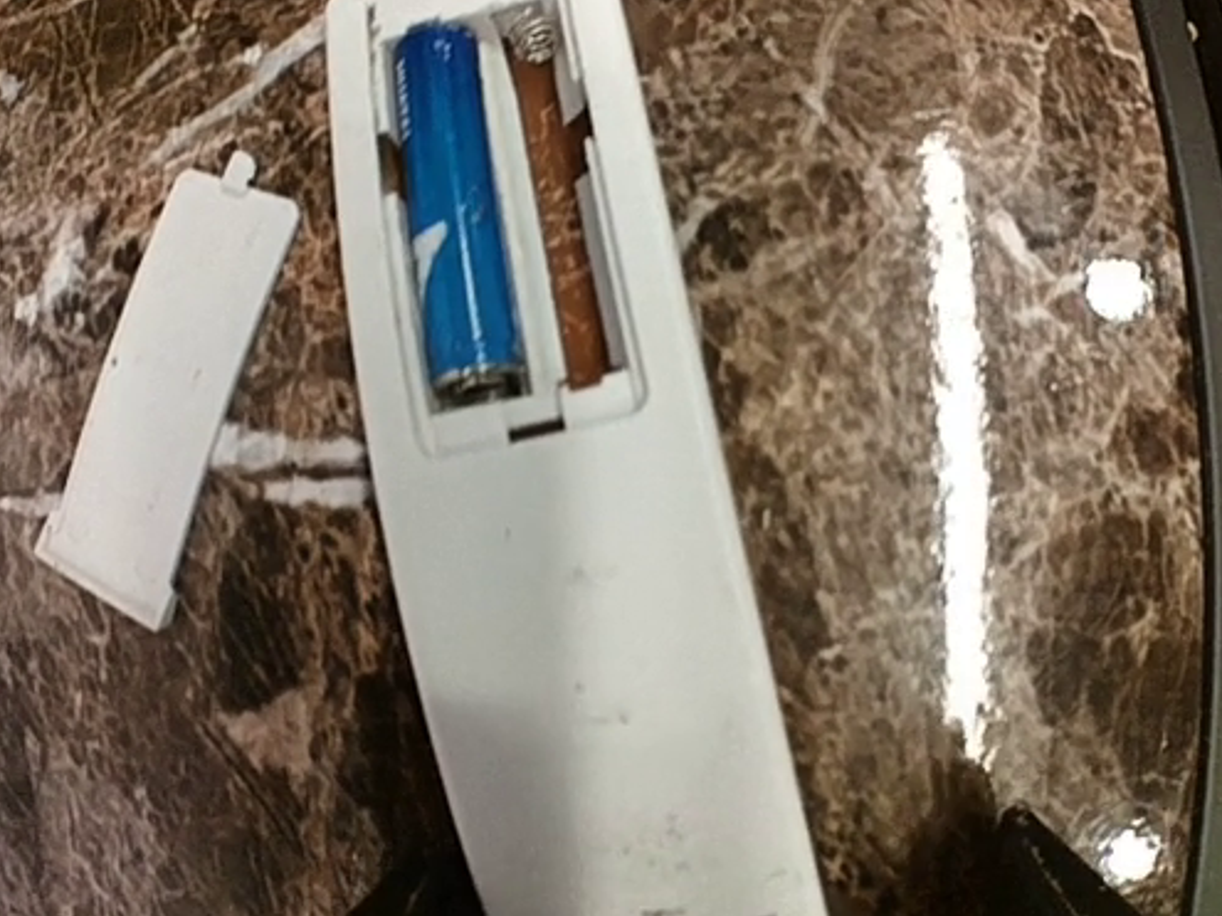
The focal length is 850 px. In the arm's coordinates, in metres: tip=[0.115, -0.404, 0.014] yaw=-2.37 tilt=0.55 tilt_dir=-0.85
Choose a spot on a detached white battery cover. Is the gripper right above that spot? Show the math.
Detached white battery cover: pixel (114, 529)
Spot straight below the gripper: (738, 864)
Error right in the image: about -0.088 m
Error up in the image: about 0.041 m
Image right, in the arm's axes = (cos(yaw), sin(yaw)) = (cos(-2.37), sin(-2.37)) = (-0.717, -0.697)
Image up, in the arm's axes = (-sin(yaw), cos(yaw)) = (0.697, -0.717)
Move = error right * image right + error up * image up = -0.088 * (-0.717, -0.697) + 0.041 * (0.697, -0.717) = (0.092, 0.032) m
Target = tip + move = (0.115, -0.404) + (0.092, 0.032) = (0.207, -0.372) m
Distance to move = sqrt(0.092^2 + 0.032^2) = 0.097 m
Lined up (within 0.02 m)? 0.097 >= 0.02, so no
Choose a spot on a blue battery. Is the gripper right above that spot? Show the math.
Blue battery: pixel (455, 216)
Spot straight below the gripper: (738, 864)
Error right in the image: about -0.029 m
Error up in the image: about 0.075 m
Image right, in the arm's axes = (cos(yaw), sin(yaw)) = (cos(-2.37), sin(-2.37)) = (-0.717, -0.697)
Image up, in the arm's axes = (-sin(yaw), cos(yaw)) = (0.697, -0.717)
Move = error right * image right + error up * image up = -0.029 * (-0.717, -0.697) + 0.075 * (0.697, -0.717) = (0.073, -0.034) m
Target = tip + move = (0.115, -0.404) + (0.073, -0.034) = (0.188, -0.438) m
Distance to move = sqrt(0.073^2 + (-0.034)^2) = 0.081 m
Lined up (within 0.02 m)? 0.081 >= 0.02, so no
